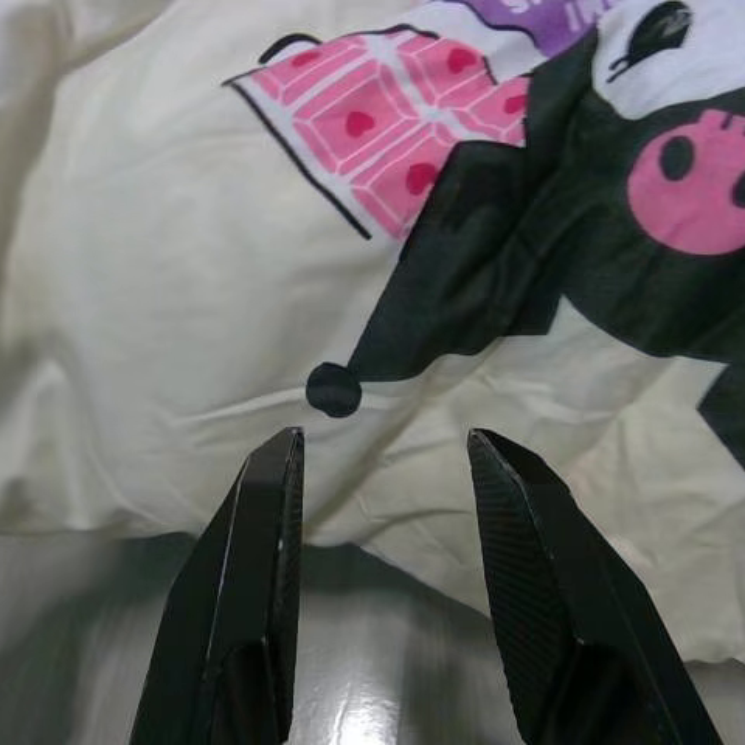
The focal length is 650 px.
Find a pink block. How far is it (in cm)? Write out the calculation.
Position in the image: (391, 187)
Edge pixels: (372, 215), (452, 135)
Apparent size = sqrt((452 - 372)^2 + (215 - 135)^2) = 113 px
Physical size ≈ 3.3 cm
Distance = focal length * physical size / apparent size = 650 * 3.3 / 113 = 19.0 cm
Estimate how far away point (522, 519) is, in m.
0.09
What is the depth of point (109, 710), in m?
0.56
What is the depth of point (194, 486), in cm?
22.1
